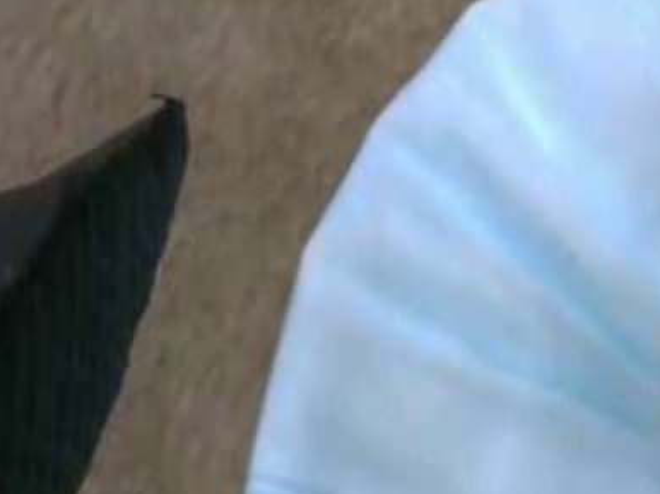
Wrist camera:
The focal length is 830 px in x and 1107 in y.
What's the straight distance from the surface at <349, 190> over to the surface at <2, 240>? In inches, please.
4 in
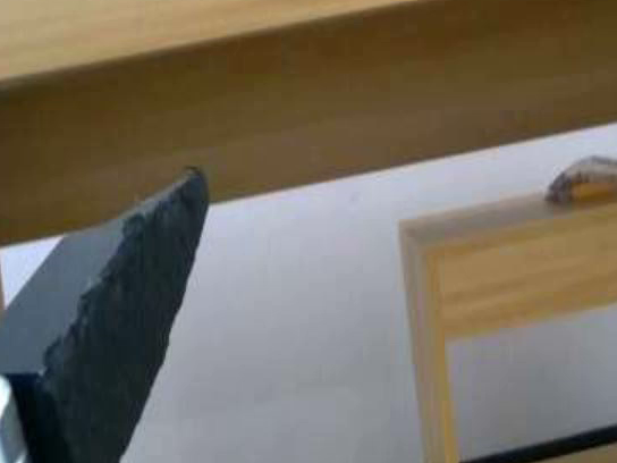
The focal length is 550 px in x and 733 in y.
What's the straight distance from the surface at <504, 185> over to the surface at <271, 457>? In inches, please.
27 in
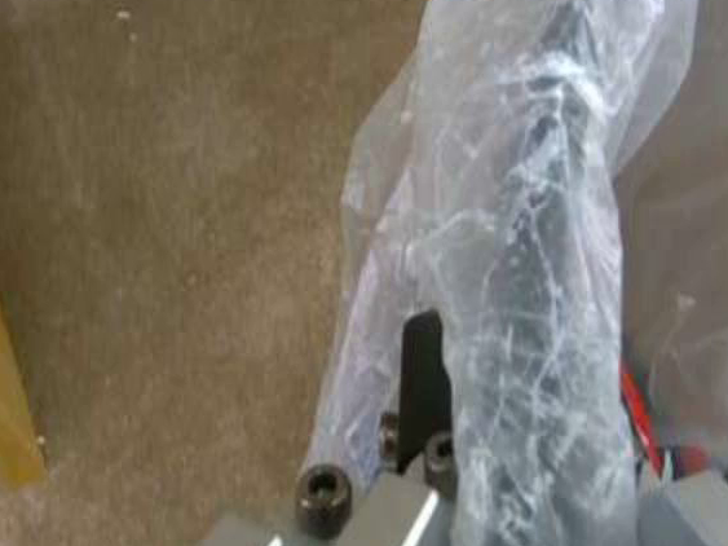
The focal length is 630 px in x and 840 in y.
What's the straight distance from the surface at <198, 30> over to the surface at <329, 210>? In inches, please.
8 in
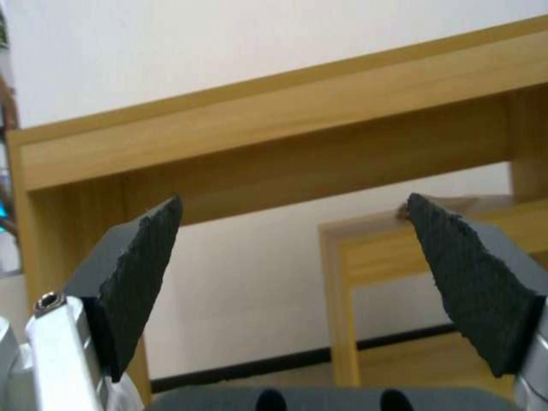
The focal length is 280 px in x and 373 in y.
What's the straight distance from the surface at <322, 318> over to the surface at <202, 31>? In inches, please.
43 in
